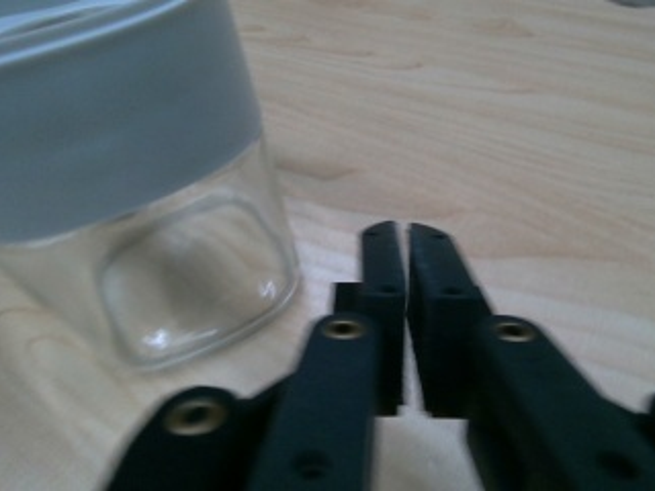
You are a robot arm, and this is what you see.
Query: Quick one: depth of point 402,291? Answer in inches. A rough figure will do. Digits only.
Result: 3
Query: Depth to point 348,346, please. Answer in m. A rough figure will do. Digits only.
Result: 0.07
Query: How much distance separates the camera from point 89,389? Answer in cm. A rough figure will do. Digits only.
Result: 15
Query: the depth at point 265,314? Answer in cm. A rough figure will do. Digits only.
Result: 16
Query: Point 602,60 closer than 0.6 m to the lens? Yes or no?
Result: yes
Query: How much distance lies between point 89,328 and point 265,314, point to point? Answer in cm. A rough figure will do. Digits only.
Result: 6
